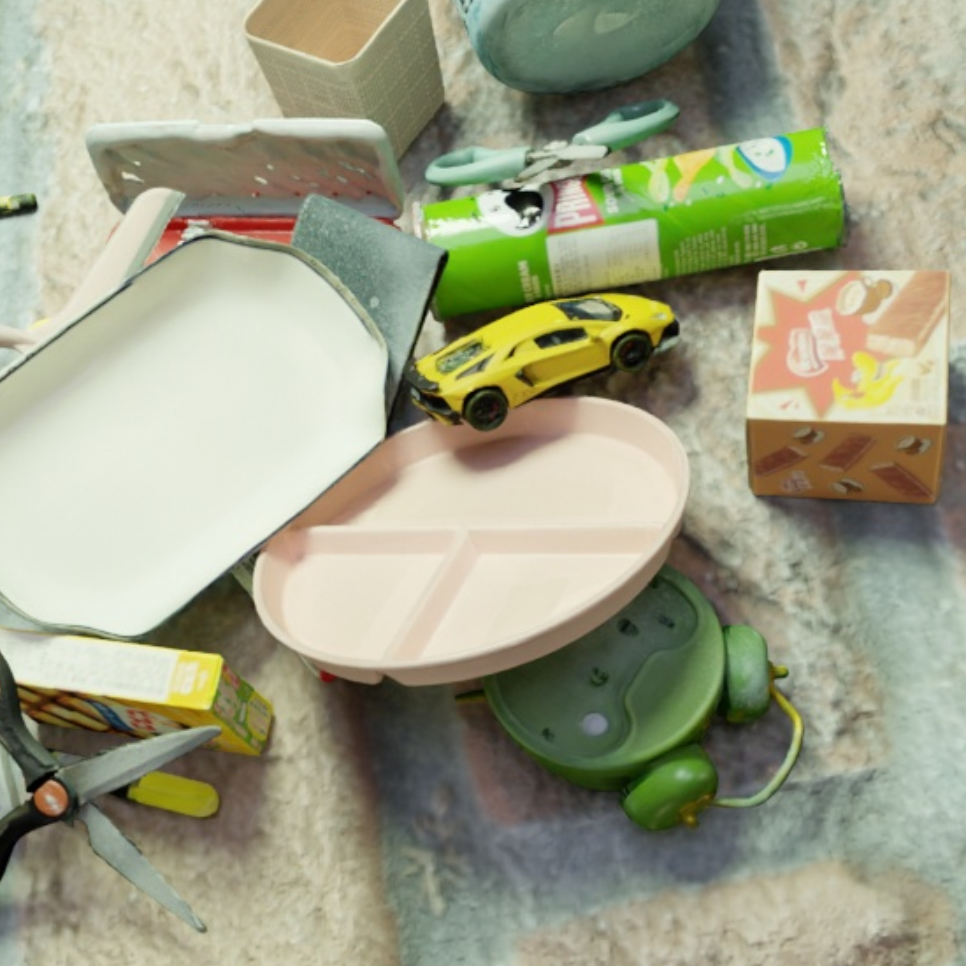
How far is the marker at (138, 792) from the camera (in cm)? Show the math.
Edge pixels: (57, 758), (218, 793)
Physical size across the line of sight ≈ 8.8 cm
Size in pixels = √((218 − 57)² + (793 − 758)²) = 165 px
Focal length ≈ 1610 px
Distance from the camera = focal length × physical size / size in pixels = 1610 × 8.8 / 165 = 85.9 cm
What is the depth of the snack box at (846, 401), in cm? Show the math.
Edge pixels: (849, 270), (850, 500)
Physical size across the line of sight ≈ 11.8 cm
Size in pixels = √((850 − 849)² + (500 − 270)²) = 230 px
Distance from the camera = focal length × physical size / size in pixels = 1610 × 11.8 / 230 = 82.6 cm
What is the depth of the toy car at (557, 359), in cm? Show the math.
Edge pixels: (419, 408), (665, 303)
Physical size across the line of sight ≈ 14.8 cm
Size in pixels = √((665 − 419)² + (408 − 303)²) = 267 px
Distance from the camera = focal length × physical size / size in pixels = 1610 × 14.8 / 267 = 89.2 cm
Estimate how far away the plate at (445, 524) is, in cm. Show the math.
Edge pixels: (252, 590), (686, 505)
Physical size across the line of sight ≈ 22.6 cm
Size in pixels = √((686 − 252)² + (590 − 505)²) = 442 px
Distance from the camera = focal length × physical size / size in pixels = 1610 × 22.6 / 442 = 82.3 cm
